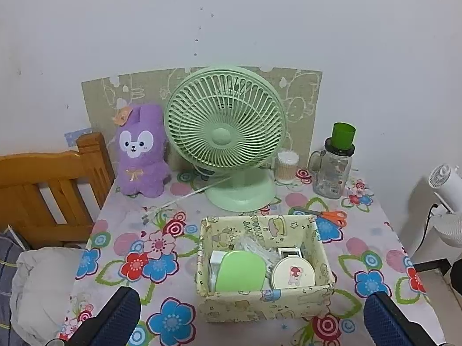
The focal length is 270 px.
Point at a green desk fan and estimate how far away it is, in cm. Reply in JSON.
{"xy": [225, 129], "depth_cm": 43.2}
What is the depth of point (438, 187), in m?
0.679
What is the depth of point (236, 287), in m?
0.407
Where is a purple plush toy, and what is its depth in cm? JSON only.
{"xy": [141, 149], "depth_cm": 58.0}
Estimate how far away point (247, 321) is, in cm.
42.3
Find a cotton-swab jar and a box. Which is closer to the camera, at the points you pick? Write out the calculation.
Cotton-swab jar: pixel (286, 166), depth ≈ 66.7 cm
Box: pixel (264, 307), depth ≈ 37.7 cm
Comparison: 37.7 < 66.7
Closer to the camera: box
